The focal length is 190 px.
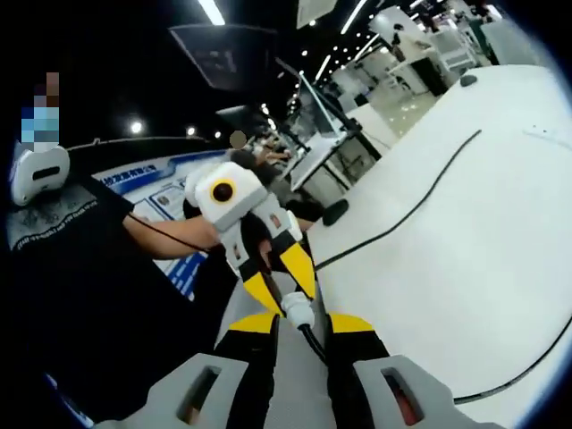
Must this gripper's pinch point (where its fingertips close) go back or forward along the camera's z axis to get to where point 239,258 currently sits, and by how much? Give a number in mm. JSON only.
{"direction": "forward", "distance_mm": 62}

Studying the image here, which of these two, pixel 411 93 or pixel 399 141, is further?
pixel 411 93

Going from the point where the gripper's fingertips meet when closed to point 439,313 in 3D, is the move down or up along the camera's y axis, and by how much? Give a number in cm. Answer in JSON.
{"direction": "down", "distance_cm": 5.1}

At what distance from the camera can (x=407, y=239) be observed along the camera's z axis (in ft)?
0.957

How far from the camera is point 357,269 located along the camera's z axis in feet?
1.139

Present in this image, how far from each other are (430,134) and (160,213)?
1957 millimetres

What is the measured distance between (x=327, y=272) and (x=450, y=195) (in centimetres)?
30.8

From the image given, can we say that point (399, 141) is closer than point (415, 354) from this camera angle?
No

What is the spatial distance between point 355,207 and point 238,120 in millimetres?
1147

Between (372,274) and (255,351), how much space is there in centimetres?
29.1

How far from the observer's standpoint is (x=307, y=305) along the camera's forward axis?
114 mm

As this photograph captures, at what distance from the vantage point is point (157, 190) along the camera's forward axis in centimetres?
157.3

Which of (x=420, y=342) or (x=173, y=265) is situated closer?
(x=420, y=342)

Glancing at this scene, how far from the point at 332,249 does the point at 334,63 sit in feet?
19.628

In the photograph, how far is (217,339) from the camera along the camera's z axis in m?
0.251

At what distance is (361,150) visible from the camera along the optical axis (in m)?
1.932

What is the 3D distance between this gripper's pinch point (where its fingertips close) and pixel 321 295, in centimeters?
28.7

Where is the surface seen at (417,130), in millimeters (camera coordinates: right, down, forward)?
(420, -314, 488)

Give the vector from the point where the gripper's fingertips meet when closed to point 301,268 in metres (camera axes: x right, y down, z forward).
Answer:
(0.003, -0.018, 0.051)

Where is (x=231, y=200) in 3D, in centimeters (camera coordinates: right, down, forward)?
(-6.2, -2.1, 17.7)

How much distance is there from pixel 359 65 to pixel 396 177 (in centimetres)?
565.3

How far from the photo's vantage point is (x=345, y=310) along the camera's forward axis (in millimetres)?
296

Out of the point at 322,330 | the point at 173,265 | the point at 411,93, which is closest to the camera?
the point at 322,330

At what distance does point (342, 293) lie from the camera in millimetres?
332

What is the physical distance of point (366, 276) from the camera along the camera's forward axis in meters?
0.314

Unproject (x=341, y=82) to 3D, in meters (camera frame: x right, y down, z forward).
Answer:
(1.361, -4.012, 4.236)

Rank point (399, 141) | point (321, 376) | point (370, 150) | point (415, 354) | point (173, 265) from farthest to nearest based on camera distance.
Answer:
1. point (173, 265)
2. point (370, 150)
3. point (399, 141)
4. point (321, 376)
5. point (415, 354)
